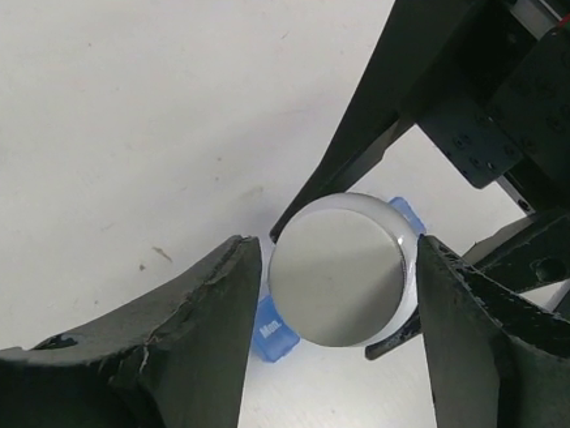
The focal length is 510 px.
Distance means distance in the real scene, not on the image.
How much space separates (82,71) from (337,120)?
20.8cm

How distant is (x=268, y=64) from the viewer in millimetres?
448

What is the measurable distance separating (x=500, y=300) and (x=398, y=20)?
87mm

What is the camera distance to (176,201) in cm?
38.3

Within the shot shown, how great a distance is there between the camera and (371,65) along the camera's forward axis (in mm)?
156

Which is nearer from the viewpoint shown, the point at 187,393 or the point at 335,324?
the point at 187,393

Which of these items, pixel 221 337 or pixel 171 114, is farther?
pixel 171 114

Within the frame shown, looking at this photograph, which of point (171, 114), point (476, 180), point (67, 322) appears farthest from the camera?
point (171, 114)

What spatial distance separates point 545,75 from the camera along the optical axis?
0.428ft

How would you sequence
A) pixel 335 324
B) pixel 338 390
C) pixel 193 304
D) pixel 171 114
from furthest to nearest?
1. pixel 171 114
2. pixel 338 390
3. pixel 335 324
4. pixel 193 304

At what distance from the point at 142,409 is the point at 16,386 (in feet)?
0.073

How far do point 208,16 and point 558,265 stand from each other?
0.385 m

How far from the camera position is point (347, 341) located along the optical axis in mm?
143

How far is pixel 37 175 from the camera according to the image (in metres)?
0.358

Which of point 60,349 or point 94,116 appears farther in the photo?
point 94,116

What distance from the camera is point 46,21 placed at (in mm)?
397

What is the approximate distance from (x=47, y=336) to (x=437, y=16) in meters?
0.300

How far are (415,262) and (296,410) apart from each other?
0.247m

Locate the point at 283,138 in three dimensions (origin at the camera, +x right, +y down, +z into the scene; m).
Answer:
(0.000, -0.063, 0.428)

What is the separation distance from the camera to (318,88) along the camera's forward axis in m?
0.457

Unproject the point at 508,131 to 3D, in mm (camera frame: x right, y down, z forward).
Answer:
(73, -27, 159)

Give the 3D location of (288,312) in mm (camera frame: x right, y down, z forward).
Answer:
(1, 28, 147)

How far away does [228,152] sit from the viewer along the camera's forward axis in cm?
40.9
